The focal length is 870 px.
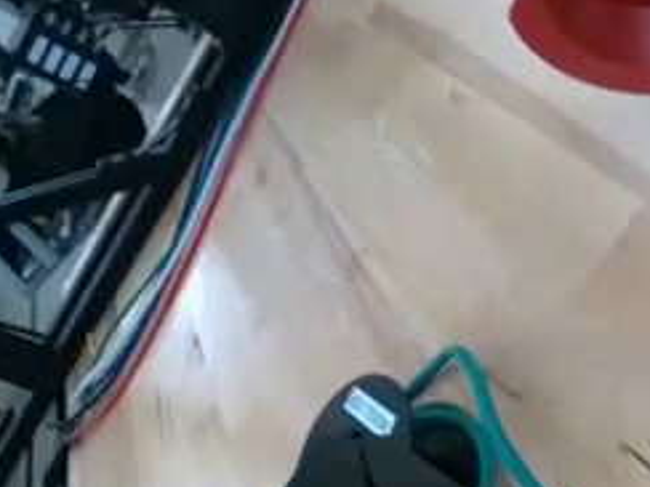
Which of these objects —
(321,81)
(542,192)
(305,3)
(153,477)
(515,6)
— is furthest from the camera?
(305,3)

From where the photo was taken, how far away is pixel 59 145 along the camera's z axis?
2.588 metres

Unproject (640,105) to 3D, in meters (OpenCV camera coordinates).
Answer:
(0.108, -0.047, 0.306)

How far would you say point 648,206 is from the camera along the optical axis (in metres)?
0.280

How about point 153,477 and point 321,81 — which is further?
point 321,81

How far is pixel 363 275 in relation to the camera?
1.357ft

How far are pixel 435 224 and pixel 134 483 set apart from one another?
0.287 metres

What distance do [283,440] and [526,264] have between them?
6.16 inches

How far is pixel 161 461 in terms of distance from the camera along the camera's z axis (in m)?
0.521

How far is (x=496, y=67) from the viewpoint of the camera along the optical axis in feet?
1.294

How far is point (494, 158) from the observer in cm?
36.5

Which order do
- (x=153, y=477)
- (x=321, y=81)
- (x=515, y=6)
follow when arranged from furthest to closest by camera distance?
(x=321, y=81), (x=153, y=477), (x=515, y=6)

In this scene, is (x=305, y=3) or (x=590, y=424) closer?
(x=590, y=424)

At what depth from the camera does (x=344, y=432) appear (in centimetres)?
30.8

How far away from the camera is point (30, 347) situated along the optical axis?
2.490ft

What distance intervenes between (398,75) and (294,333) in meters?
0.151

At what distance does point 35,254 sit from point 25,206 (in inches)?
80.33

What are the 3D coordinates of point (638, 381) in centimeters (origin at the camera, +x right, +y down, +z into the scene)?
(9.1, 4.1, 25.3)

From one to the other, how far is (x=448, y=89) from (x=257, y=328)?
0.560 ft

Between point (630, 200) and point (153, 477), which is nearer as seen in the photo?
point (630, 200)

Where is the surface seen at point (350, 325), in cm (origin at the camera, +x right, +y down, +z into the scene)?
(1.1, 3.9, 40.6)

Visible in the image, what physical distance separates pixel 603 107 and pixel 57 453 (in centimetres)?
55.1

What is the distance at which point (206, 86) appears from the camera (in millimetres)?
725
